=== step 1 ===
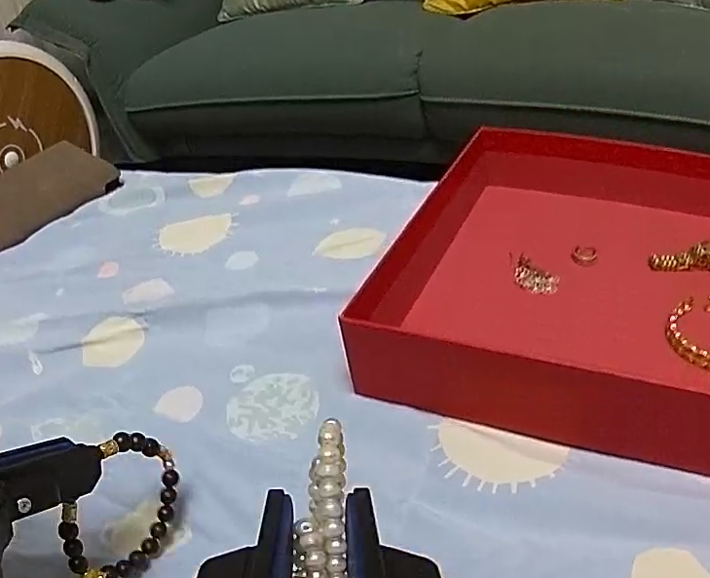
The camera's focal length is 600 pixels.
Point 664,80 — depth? ~76.8 centimeters
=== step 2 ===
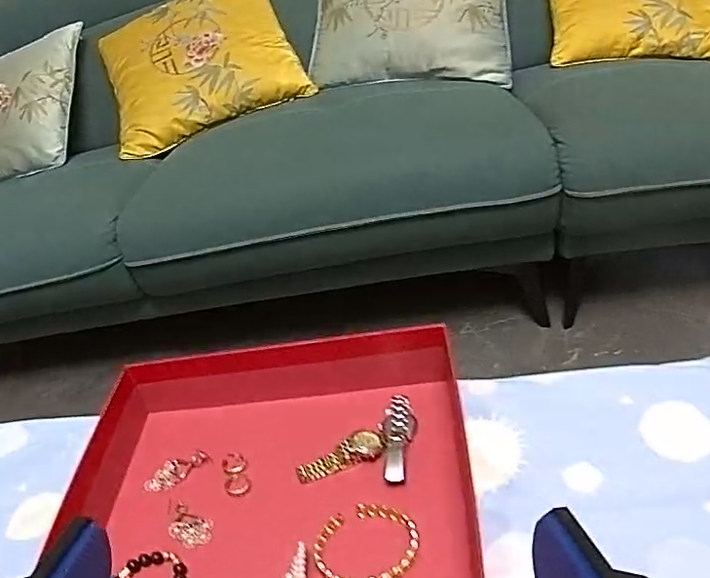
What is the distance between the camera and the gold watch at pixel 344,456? ~37.1 centimeters
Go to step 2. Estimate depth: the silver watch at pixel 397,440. ~36.5 centimeters
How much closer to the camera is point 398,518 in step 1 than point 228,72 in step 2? 92.4 centimeters
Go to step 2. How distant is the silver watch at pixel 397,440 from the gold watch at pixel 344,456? ~3.6 centimeters
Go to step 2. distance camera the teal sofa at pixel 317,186 ~89.1 centimeters
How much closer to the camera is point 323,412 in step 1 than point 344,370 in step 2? 12.8 centimeters
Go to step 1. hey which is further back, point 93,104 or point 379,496 Point 93,104
